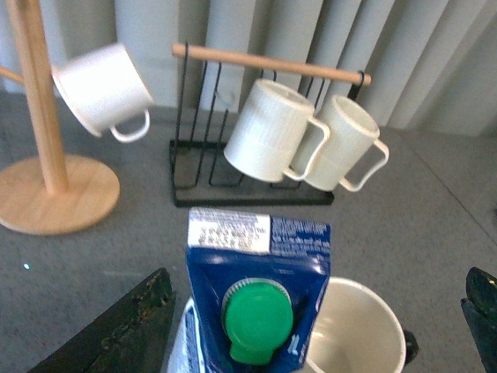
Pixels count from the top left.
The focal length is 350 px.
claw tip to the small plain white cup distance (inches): 11.9
